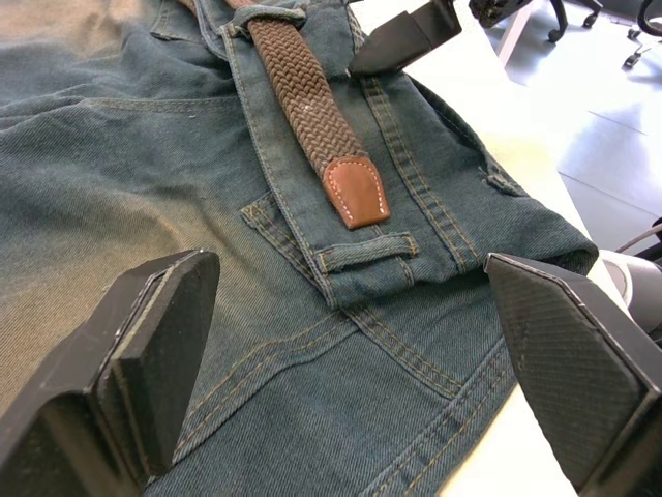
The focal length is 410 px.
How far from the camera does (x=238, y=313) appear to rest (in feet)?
0.602

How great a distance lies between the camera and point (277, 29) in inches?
10.61

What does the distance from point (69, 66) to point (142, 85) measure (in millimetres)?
54

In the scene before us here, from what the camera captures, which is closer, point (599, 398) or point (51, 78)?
point (599, 398)

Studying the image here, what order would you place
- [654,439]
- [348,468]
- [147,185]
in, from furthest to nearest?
[147,185] → [348,468] → [654,439]

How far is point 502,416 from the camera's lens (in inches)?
6.73

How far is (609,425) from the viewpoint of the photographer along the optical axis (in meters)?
0.061

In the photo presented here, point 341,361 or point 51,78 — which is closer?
point 341,361

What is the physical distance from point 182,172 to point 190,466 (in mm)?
146

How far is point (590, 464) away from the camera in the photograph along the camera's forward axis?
0.065 metres

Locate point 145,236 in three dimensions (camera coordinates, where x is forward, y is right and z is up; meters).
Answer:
(0.203, -0.092, 0.005)

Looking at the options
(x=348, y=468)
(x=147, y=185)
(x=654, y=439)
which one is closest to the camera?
(x=654, y=439)

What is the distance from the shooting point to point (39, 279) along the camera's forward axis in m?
0.186

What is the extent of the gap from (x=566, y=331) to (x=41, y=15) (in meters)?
0.403

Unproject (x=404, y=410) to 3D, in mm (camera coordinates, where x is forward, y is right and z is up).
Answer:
(168, 31, -68)

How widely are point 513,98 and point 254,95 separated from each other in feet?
0.647

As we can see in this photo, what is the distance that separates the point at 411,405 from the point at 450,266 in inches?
2.67

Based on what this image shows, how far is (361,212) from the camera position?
21.1 cm

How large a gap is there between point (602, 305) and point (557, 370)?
14mm

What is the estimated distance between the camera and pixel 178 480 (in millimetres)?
146

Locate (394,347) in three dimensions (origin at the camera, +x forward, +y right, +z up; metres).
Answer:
(0.183, 0.029, -0.045)

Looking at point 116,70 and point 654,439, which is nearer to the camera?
point 654,439

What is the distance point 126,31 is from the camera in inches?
11.72
